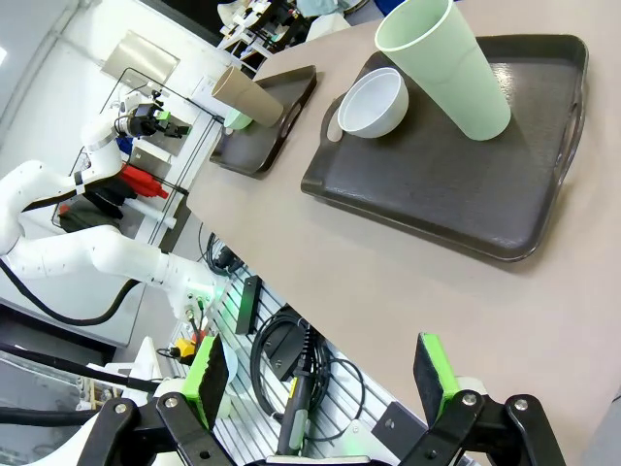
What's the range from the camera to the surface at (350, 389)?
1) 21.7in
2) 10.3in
1
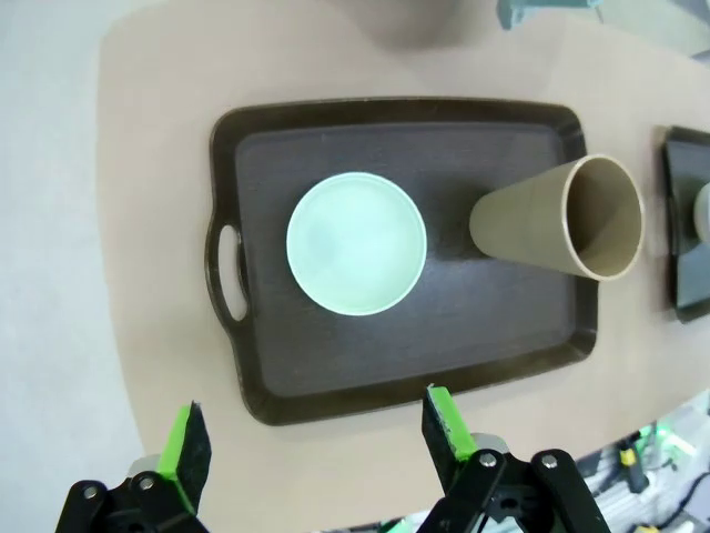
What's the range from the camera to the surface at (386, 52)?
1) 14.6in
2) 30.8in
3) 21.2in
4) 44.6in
1
